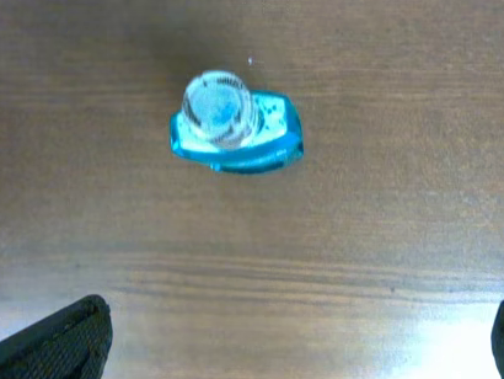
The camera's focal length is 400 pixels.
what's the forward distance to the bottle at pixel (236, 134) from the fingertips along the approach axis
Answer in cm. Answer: 12.2 cm
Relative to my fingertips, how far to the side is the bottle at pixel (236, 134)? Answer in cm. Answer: 3.3 cm left
